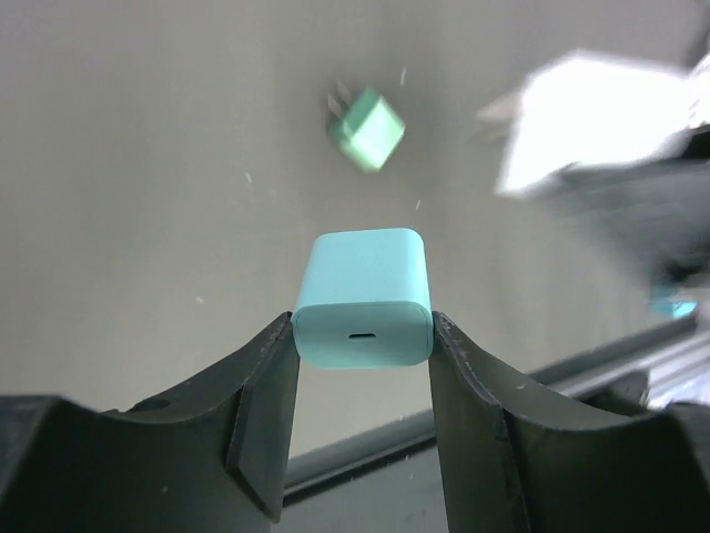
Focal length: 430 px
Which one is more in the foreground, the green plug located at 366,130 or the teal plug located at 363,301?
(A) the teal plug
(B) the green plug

A

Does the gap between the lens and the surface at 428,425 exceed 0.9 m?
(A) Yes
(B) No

B

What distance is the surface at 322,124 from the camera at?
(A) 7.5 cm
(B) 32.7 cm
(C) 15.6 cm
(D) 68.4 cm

B

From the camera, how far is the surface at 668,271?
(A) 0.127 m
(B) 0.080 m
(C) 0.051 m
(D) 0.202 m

D

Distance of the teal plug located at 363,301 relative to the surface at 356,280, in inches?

0.5 in

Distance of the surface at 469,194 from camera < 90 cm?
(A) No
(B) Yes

B

